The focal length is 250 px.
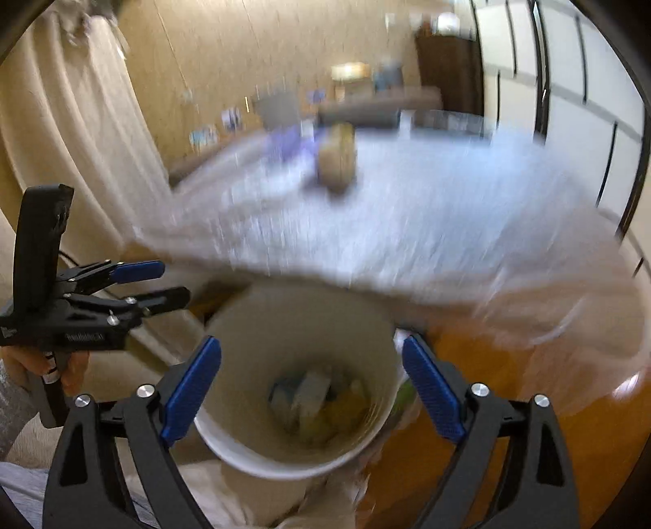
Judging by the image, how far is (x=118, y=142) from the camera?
0.704 m

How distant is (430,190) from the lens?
0.231m

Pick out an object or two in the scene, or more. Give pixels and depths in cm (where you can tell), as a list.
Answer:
- cream curtain (81,122)
- trash (317,403): 37.4 cm

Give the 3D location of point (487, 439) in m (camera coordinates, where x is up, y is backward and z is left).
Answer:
(-0.047, -0.046, -0.049)

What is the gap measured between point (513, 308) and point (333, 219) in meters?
0.172

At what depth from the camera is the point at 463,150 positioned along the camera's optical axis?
281 millimetres

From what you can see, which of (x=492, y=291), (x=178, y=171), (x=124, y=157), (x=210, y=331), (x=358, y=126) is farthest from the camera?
(x=178, y=171)

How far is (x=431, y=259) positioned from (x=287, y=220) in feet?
0.475

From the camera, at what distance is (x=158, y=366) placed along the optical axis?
59.1 cm

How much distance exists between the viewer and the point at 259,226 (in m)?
0.254

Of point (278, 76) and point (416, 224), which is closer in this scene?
point (416, 224)

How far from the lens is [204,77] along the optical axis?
3.583ft

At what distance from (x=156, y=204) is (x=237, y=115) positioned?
78.2cm

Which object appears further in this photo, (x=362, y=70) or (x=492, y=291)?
(x=362, y=70)

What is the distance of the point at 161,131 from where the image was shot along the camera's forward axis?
1.221 meters

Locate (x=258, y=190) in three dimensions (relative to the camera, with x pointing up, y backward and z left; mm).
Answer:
(111, -315, 73)

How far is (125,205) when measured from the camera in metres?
0.734

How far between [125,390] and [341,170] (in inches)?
23.48
